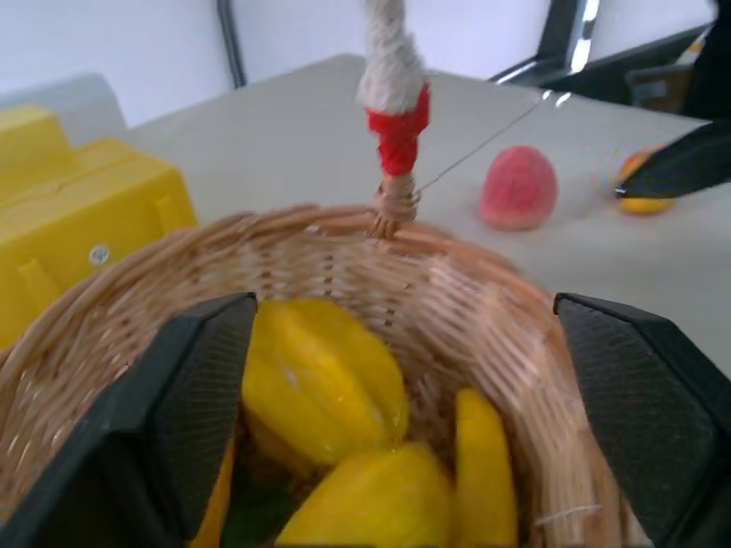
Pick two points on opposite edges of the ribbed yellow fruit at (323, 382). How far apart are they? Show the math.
Physical size ~ 7.8 cm
Edge pixels: (318, 299), (329, 464)
Size in the image = sqrt((329 - 318)**2 + (464 - 299)**2) = 165 px
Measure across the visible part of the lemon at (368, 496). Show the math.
Physical size ~ 5.2 cm
Edge pixels: (310, 496), (454, 496)
Size in the image = 454 - 310 = 144 px
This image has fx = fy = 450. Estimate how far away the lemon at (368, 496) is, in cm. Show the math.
Depth = focal length * physical size / size in the image = 450 * 5.2 / 144 = 16.2 cm
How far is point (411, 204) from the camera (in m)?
0.192
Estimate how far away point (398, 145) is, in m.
0.170
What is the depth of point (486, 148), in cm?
48.5
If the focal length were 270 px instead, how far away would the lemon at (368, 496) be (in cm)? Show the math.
Depth = focal length * physical size / size in the image = 270 * 5.2 / 144 = 9.8 cm
